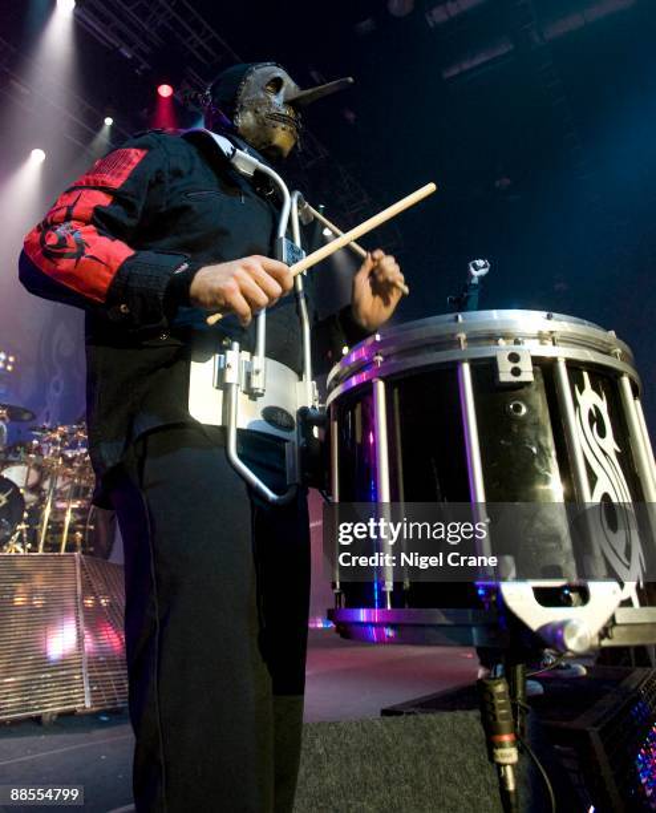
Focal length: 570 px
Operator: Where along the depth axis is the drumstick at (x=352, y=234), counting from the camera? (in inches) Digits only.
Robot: 37.0
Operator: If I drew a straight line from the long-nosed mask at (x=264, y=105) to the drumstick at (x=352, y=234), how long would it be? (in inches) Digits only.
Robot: 18.3
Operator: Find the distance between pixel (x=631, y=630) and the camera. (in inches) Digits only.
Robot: 31.4
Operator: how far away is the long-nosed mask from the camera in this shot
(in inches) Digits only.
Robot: 47.1
